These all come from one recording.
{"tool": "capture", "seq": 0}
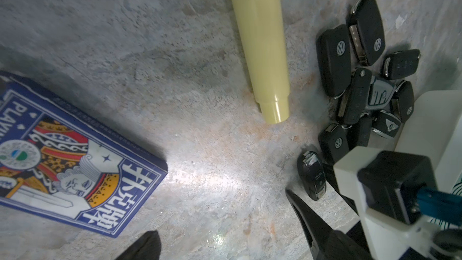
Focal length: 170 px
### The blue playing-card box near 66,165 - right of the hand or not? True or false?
False.

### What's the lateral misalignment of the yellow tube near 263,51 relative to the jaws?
Right by 0.6 inches.

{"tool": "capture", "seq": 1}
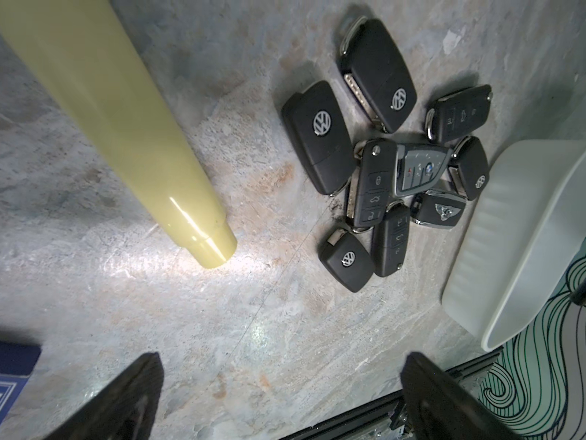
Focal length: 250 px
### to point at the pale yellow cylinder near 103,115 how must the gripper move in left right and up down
Left by 2.4 inches, up by 3.2 inches.

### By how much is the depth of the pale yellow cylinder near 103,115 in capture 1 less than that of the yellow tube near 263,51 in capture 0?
1.4 inches.

